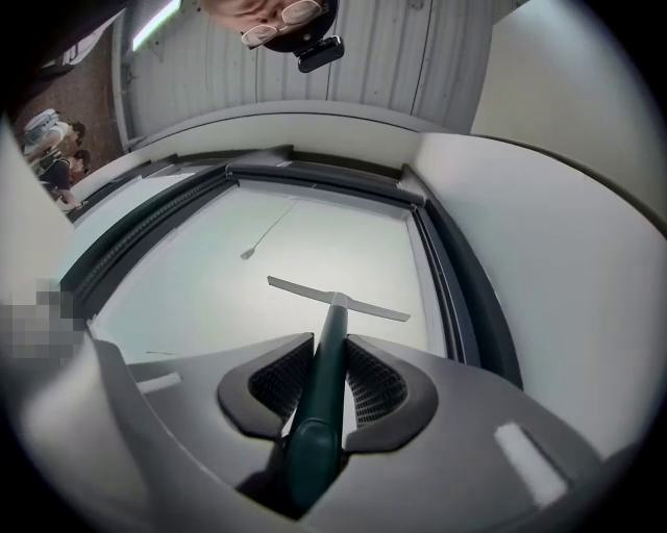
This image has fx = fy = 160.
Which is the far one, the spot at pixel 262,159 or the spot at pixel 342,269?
The spot at pixel 262,159
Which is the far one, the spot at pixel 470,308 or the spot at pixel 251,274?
The spot at pixel 251,274
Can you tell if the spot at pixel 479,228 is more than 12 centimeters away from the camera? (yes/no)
Yes
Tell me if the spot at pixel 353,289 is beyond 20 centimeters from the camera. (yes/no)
Yes
